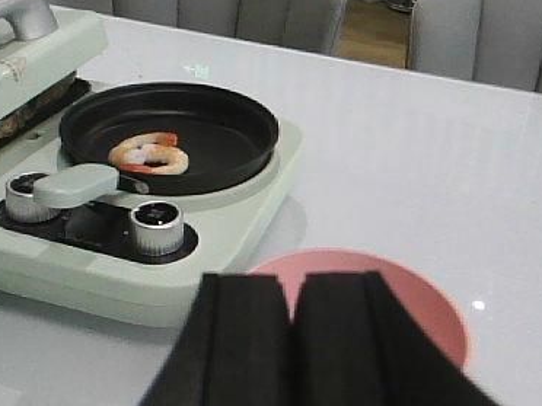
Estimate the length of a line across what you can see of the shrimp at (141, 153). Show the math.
Real size: about 5.5 cm
Edges: (110, 153), (185, 153)
Size in the image = 185 - 110 = 75 px
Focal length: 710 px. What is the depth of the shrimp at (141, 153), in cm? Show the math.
Depth = focal length * real size / size in the image = 710 * 5.5 / 75 = 52.1 cm
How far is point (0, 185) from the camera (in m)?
0.483
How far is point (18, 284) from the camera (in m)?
0.431
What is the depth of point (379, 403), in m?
0.083
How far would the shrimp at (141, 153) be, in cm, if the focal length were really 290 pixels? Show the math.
Depth = focal length * real size / size in the image = 290 * 5.5 / 75 = 21.3 cm
